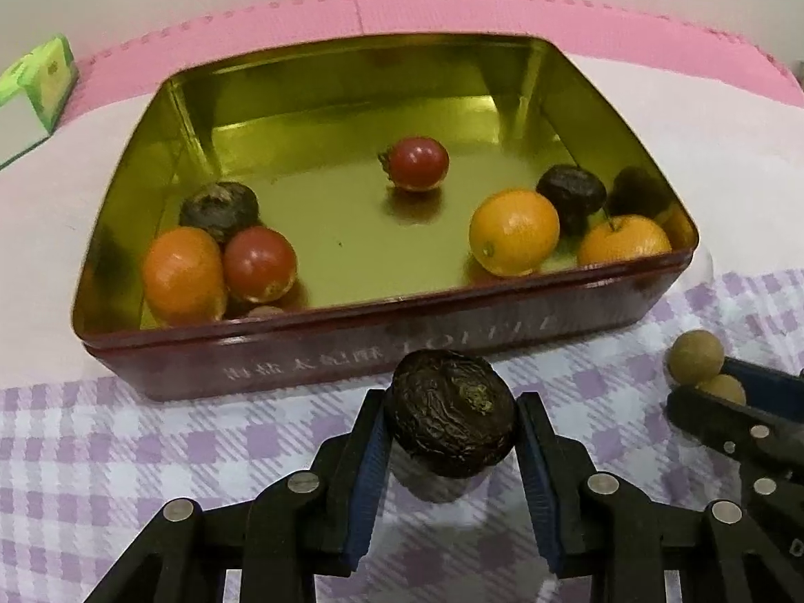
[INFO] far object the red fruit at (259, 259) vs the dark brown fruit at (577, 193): the dark brown fruit
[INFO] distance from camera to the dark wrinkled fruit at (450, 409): 10.2 cm
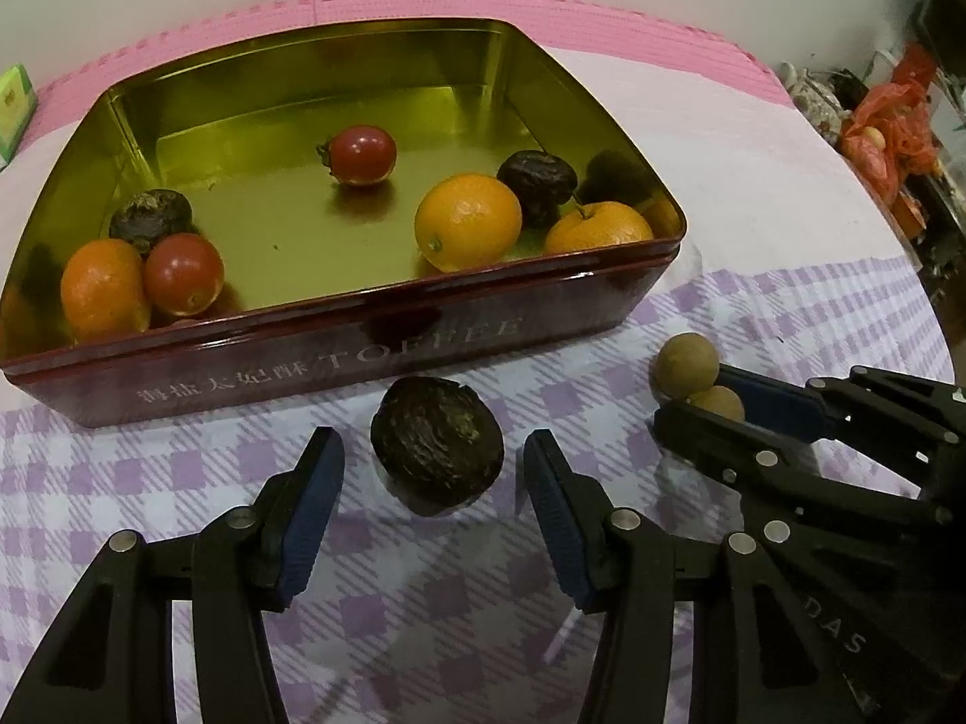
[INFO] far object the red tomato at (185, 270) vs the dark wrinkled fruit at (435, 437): the red tomato
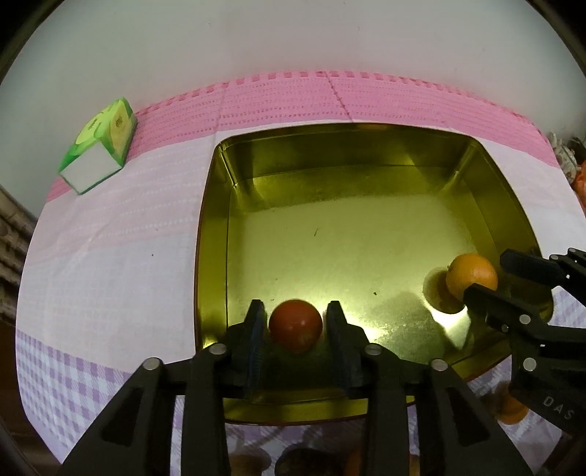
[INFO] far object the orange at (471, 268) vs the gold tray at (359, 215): the gold tray
